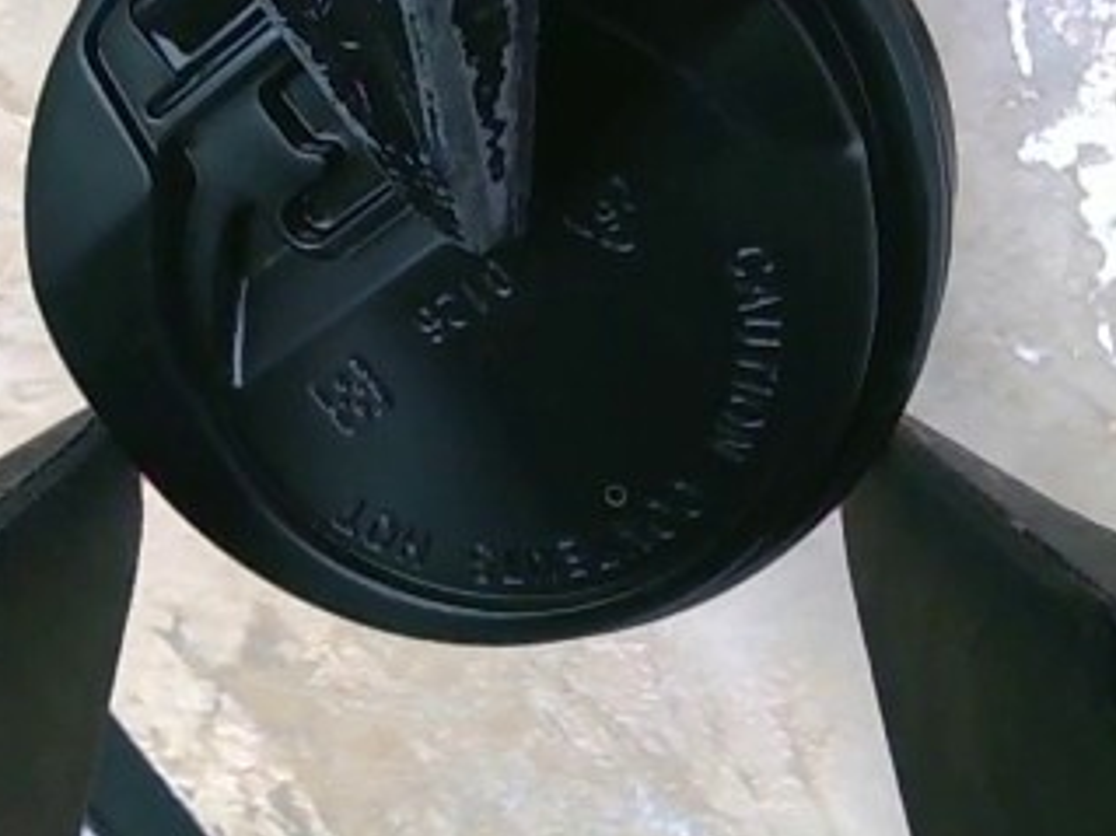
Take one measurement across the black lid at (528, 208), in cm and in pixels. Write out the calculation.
True span ~ 8.4 cm
Edge pixels: (83, 384), (932, 50)
Span in the image = sqrt((932 - 83)**2 + (384 - 50)**2) = 912 px
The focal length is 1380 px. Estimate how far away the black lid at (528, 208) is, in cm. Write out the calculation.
Depth = focal length * true span / span in the image = 1380 * 8.4 / 912 = 12.7 cm
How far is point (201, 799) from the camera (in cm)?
30.0
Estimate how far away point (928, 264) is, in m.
0.119
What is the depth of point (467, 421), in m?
0.127
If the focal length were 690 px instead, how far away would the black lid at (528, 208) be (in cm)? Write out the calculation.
Depth = focal length * true span / span in the image = 690 * 8.4 / 912 = 6.4 cm
